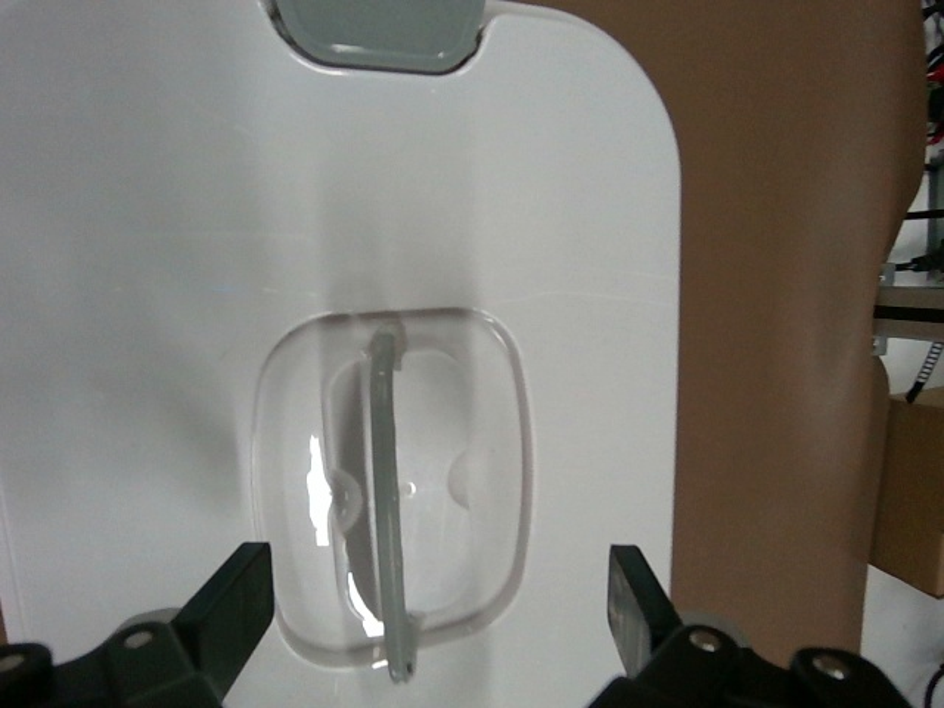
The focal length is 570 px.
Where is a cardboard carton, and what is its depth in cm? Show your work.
Pixel: (907, 487)
Endpoints: (907, 403), (907, 581)
Apparent size = 581 − 403 = 178 px
Real size ≈ 16.5 cm
Distance from the camera = focal length × real size ÷ apparent size = 570 × 16.5 ÷ 178 = 52.8 cm
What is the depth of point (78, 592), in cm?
18.7
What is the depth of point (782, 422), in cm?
45.9
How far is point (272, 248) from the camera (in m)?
0.191
